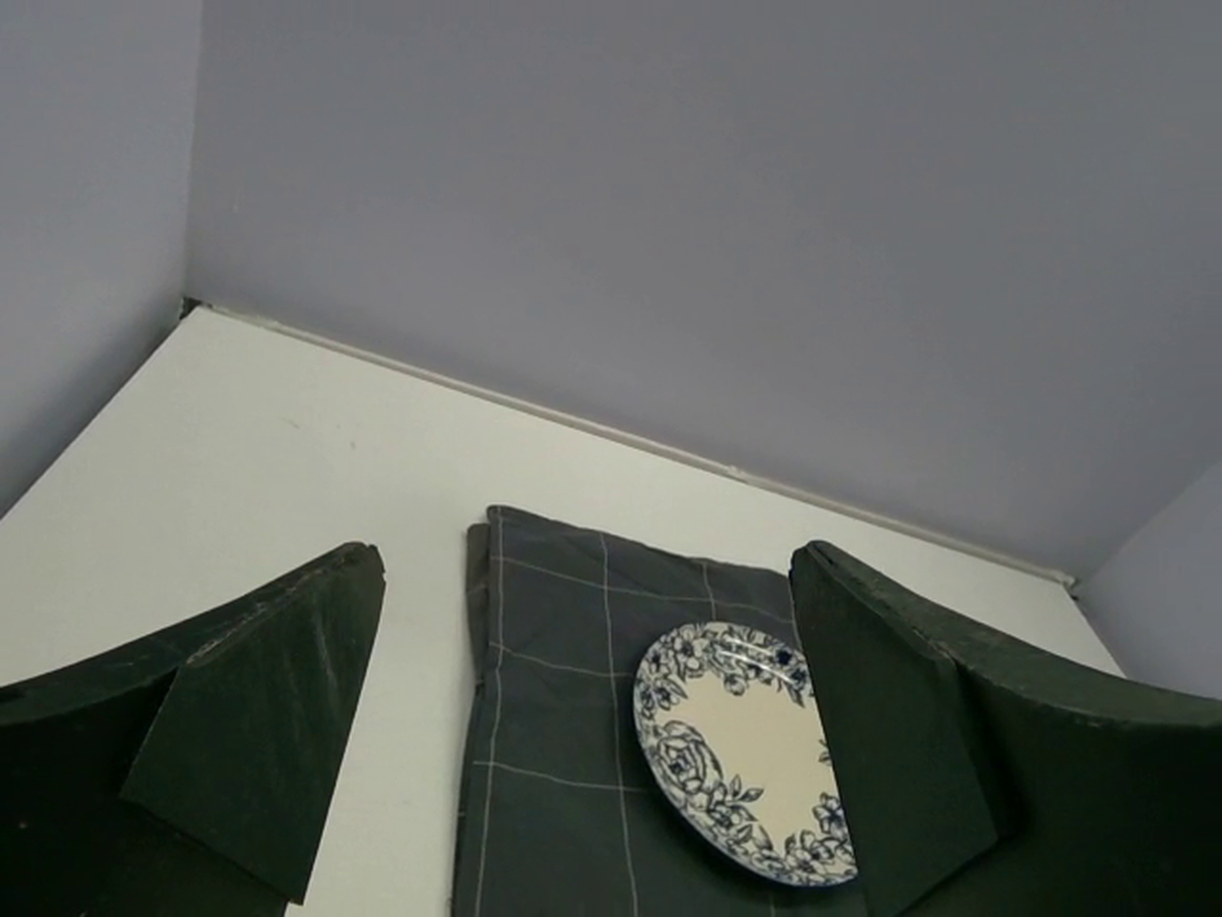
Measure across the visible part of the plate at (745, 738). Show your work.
True span ≈ 20.0 cm
Edges: (702, 623), (767, 877)
Span in pixels = √((767 − 702)² + (877 − 623)²) = 262 px
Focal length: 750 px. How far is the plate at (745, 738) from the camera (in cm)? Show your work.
Distance from the camera = focal length × true span ÷ span in pixels = 750 × 20.0 ÷ 262 = 57.3 cm
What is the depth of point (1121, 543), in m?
1.002
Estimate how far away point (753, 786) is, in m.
0.533
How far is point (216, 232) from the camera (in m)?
0.701
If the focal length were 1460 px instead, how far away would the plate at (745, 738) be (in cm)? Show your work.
Distance from the camera = focal length × true span ÷ span in pixels = 1460 × 20.0 ÷ 262 = 111.5 cm
